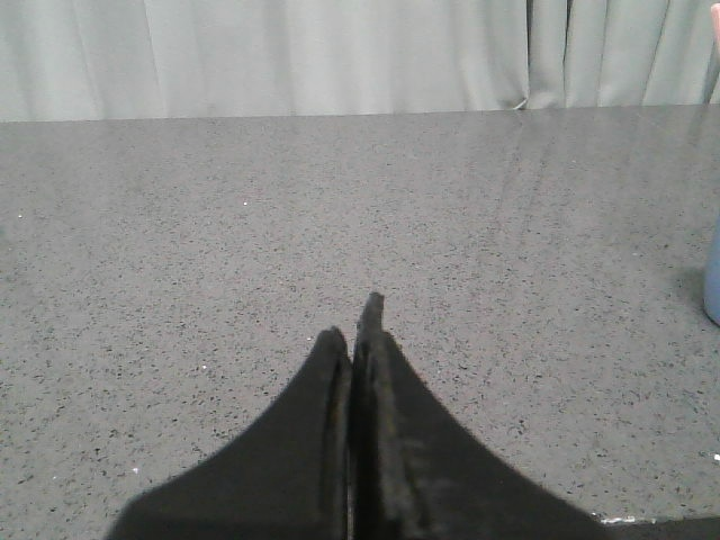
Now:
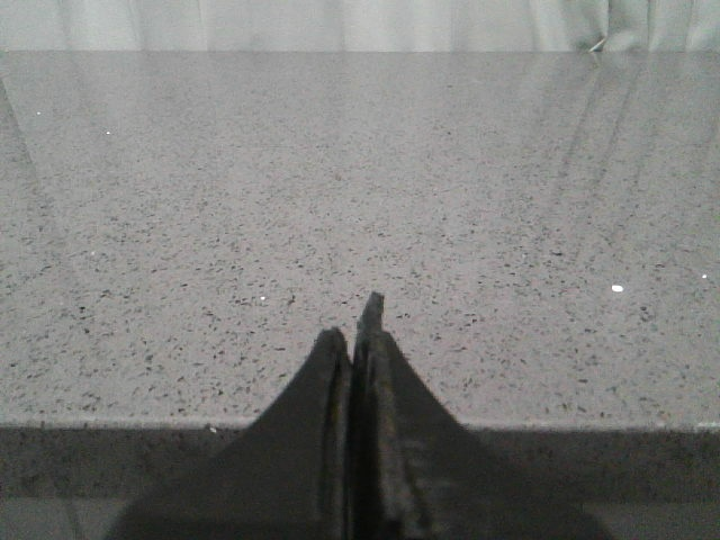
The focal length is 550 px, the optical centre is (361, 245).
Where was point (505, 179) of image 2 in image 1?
[429, 283]
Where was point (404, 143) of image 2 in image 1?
[348, 241]
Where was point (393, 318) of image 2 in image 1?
hidden
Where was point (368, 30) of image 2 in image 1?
[316, 96]
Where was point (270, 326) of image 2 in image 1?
hidden
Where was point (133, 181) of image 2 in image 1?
[118, 301]
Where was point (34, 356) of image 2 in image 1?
[66, 499]
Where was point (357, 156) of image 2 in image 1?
[308, 260]
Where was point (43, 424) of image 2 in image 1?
out of view
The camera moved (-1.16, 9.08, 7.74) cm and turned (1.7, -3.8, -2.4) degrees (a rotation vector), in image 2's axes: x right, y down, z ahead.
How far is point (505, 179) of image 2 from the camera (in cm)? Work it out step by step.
In image 1: (429, 283)
Lens distortion: small
With the camera's turn undone = (429, 283) rotated by (-1.7, 3.8, 2.4) degrees = (465, 304)
Parallax in y = 304 - 179 = 125 px
Pixels from centre = 304 - 245 = 59 px
Depth = (focal length * move down - pixels from centre * move ahead) / parallax = (550 * 9.08 - 59 * 7.74) / 125 = (4994 - 456.66) / 125 = 4537.34 / 125 = 36.3 cm
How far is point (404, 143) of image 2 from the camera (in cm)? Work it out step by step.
In image 1: (348, 241)
Lens distortion: small
With the camera's turn undone = (348, 241) rotated by (-1.7, 3.8, 2.4) degrees = (384, 258)
Parallax in y = 258 - 143 = 115 px
Pixels from centre = 258 - 245 = 13 px
Depth = (focal length * move down - pixels from centre * move ahead) / parallax = (550 * 9.08 - 13 * 7.74) / 115 = (4994 - 100.62) / 115 = 4893.38 / 115 = 42.6 cm
